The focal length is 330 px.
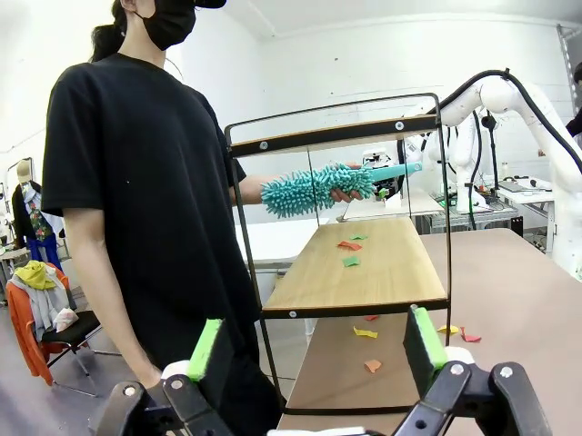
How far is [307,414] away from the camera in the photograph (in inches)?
15.04

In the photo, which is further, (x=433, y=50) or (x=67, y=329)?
(x=433, y=50)

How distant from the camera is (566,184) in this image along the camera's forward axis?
2.366ft

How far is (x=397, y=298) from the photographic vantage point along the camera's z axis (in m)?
0.32

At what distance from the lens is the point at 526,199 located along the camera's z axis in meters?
1.69

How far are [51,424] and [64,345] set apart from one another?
460 millimetres

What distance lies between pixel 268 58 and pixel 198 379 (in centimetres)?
366.3

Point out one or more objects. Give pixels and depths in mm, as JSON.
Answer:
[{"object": "shelf", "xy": [364, 272], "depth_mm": 407}]

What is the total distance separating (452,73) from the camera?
2888 millimetres

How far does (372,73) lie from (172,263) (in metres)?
3.25

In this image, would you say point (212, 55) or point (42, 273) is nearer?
point (42, 273)

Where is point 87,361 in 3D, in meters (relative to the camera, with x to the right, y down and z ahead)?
(-1.387, 0.840, 1.747)

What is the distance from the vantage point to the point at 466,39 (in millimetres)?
2754

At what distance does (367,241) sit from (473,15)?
3.67m

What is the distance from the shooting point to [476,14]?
264.3 centimetres

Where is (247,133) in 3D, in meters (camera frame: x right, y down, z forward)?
(-0.441, -0.888, 2.772)

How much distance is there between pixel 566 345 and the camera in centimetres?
36.6

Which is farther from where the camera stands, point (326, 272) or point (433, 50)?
point (433, 50)
